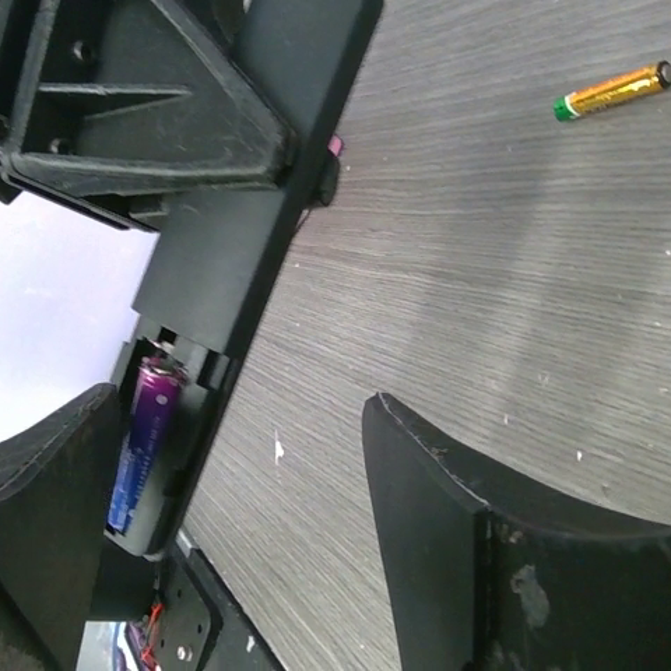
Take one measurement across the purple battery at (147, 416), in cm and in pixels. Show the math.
True size ≈ 4.3 cm
Edge pixels: (109, 526), (169, 357)
Apparent size = √((169 - 109)² + (526 - 357)²) = 179 px
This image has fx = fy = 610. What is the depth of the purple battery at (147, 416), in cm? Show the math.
Distance = focal length · true size / apparent size = 610 · 4.3 / 179 = 14.7 cm
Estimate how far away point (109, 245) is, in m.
0.71
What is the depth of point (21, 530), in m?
0.09
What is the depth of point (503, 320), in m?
0.26
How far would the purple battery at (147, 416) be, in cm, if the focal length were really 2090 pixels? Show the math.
Distance = focal length · true size / apparent size = 2090 · 4.3 / 179 = 50.2 cm
